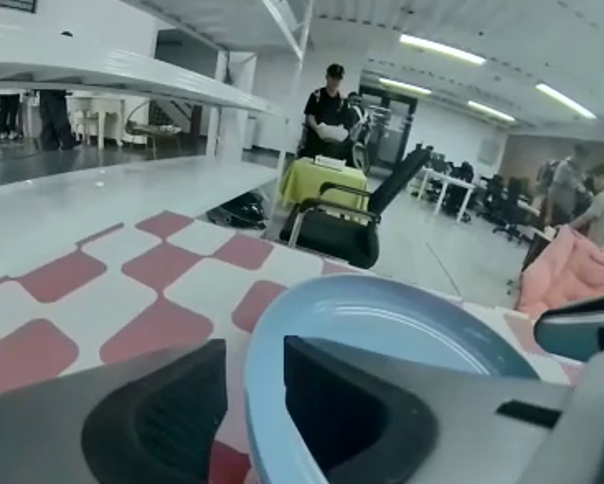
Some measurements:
How far away does the surface at x=169, y=337 sit from the point where this was shot (m)? Round it. Answer: 0.17 m
Give an estimate of the distance between the surface at x=312, y=180 and the surface at x=451, y=278. In m, please. Round it. Answer: 1.63 m
please estimate depth for the surface at x=210, y=35
In m, please. Round it. Answer: 1.16 m
Distance from camera: which is greater, the surface at x=283, y=91 or the surface at x=312, y=180? Answer: the surface at x=283, y=91
What is the depth separation between the surface at x=403, y=342 and the surface at x=451, y=278, the farther of the two (m)? Round it. Answer: 2.08 m
depth of the surface at x=188, y=230
In m, please. Round it. Answer: 0.34 m
